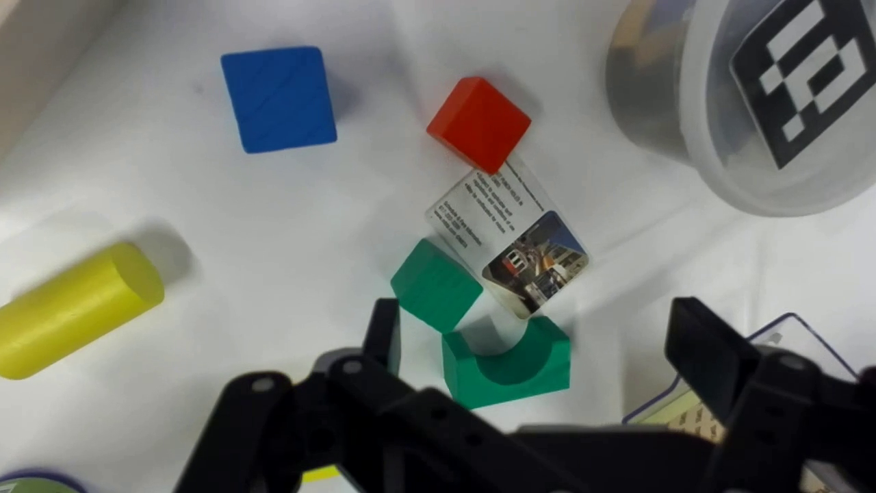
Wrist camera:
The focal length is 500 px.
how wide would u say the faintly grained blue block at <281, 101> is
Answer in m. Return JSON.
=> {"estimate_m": 0.030}
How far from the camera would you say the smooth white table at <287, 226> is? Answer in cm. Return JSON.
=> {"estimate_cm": 22.9}
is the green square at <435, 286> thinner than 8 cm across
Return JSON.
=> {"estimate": true}
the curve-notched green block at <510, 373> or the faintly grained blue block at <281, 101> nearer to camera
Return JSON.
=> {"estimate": "faintly grained blue block"}
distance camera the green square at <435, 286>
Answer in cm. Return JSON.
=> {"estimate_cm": 22.3}
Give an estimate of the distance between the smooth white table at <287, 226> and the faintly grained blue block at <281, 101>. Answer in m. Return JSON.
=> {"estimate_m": 0.081}
